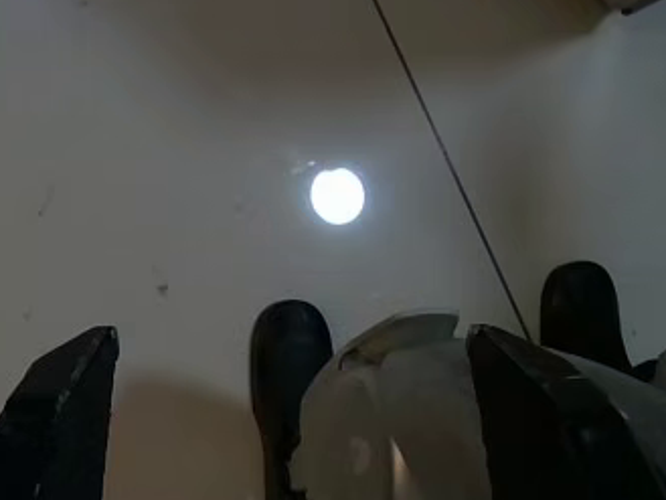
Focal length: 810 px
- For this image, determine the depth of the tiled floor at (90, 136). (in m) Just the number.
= 0.660
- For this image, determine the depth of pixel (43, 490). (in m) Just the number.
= 0.071
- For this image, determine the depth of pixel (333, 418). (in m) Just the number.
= 0.388
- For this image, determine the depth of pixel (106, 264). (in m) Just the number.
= 0.651
